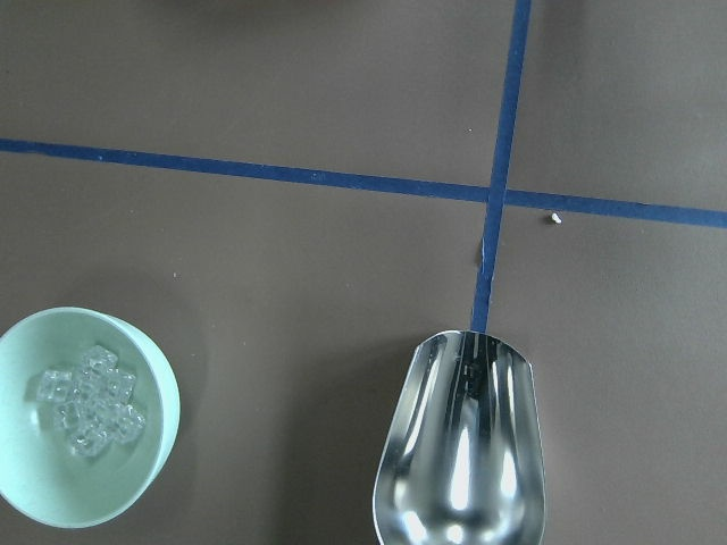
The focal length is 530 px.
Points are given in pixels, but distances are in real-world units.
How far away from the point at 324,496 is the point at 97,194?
0.27 metres

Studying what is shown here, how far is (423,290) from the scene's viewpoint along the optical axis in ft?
1.13

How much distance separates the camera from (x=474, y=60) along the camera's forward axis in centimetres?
34.4

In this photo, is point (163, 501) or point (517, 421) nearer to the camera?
point (517, 421)

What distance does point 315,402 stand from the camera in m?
0.35

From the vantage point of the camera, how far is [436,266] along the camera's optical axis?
0.34 m

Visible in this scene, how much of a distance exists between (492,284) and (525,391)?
69mm

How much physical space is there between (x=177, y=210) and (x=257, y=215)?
0.06m

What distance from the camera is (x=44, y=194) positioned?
39.3 cm

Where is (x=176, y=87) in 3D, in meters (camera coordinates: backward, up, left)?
(-0.378, 0.132, 0.136)

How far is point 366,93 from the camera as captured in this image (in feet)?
1.16

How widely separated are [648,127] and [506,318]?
147 mm

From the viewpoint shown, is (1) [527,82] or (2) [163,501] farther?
(2) [163,501]

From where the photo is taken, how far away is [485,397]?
1.029 feet

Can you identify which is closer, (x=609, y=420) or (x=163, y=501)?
(x=609, y=420)

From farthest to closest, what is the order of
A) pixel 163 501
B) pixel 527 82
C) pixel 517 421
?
1. pixel 163 501
2. pixel 527 82
3. pixel 517 421

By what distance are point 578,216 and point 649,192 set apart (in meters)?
0.04

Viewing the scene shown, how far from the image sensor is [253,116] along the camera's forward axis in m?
0.37

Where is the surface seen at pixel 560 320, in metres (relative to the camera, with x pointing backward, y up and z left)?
(-0.329, -0.031, -0.122)

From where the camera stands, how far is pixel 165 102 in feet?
1.24

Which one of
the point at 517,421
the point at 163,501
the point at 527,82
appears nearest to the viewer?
the point at 517,421

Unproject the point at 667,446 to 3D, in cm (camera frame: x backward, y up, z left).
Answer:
(-31.6, -10.6, -18.2)

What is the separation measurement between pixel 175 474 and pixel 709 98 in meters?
0.43
